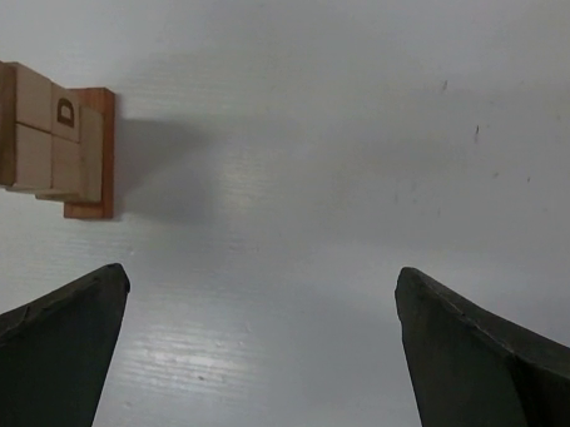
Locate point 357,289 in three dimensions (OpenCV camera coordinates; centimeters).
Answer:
(4.7, 5.0, 32.1)

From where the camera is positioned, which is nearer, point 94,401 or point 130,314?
point 94,401

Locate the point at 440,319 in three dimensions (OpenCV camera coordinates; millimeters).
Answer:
(35, 24, 110)

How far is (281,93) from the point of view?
331 millimetres

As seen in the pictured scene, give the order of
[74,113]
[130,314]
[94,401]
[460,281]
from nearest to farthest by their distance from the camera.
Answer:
[94,401], [74,113], [460,281], [130,314]

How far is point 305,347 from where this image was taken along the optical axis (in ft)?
1.061

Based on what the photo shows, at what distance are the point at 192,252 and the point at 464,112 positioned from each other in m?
0.201

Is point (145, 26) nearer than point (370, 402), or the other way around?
point (370, 402)

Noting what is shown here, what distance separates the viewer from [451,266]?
12.38 inches

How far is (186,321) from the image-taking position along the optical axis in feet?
1.093

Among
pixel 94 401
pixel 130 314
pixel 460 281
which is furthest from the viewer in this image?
pixel 130 314

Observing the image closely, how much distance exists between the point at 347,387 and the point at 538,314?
0.420 feet

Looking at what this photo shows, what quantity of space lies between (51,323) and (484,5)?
0.320 metres

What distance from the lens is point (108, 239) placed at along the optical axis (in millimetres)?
342

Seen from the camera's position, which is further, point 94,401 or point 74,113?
point 74,113

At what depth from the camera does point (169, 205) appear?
1.107ft

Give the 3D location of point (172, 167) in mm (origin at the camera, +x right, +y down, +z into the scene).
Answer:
(-78, -32, 338)

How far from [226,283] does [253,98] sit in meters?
0.126

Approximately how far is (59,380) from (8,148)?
0.167 metres

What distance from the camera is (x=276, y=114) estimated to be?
331 mm

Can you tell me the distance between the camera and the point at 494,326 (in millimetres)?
98

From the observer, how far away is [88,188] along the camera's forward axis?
12.20 inches

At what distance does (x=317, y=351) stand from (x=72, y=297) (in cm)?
23.1
